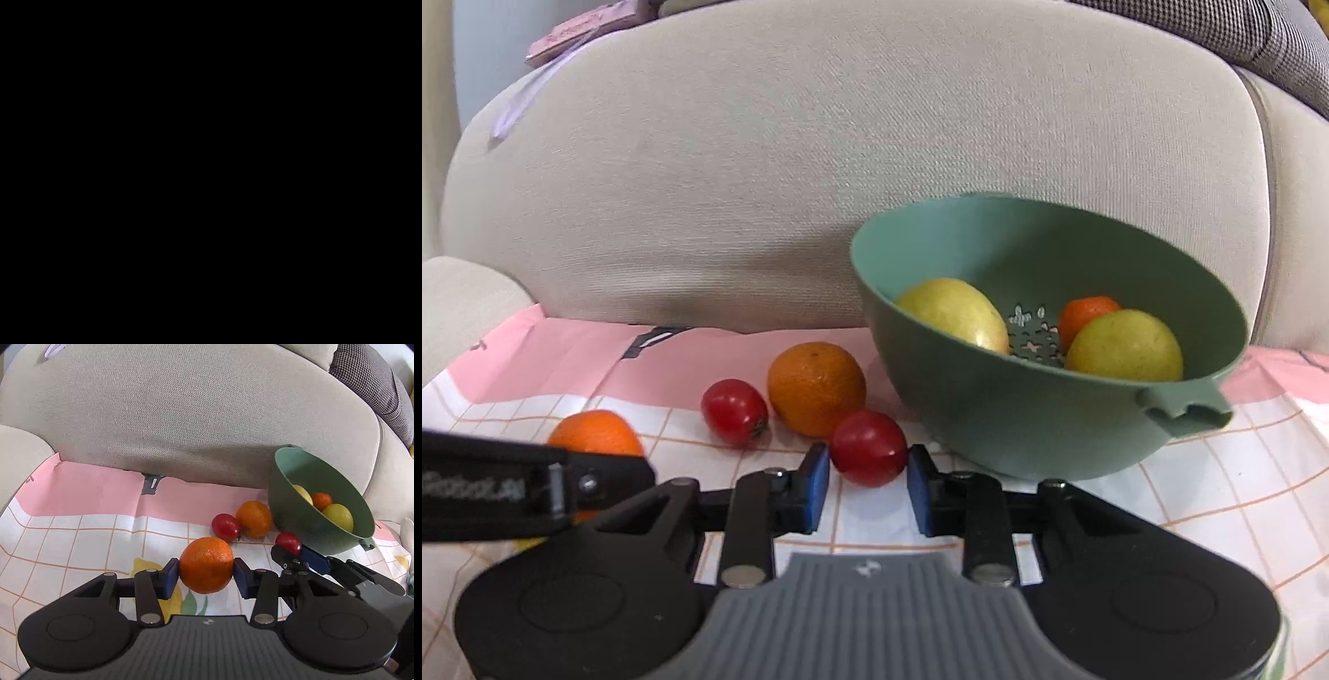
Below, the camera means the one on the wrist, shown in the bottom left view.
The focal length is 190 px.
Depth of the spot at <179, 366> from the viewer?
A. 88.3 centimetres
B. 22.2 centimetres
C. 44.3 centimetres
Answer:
B.
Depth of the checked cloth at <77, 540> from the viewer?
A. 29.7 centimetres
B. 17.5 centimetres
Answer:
B.
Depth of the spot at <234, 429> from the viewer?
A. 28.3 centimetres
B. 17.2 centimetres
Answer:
A.
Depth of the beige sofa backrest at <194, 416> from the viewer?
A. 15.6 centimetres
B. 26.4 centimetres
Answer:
B.
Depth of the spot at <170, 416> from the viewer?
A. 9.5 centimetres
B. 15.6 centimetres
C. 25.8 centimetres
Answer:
C.
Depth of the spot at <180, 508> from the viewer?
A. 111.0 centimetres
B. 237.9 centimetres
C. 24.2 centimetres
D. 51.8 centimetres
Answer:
C.
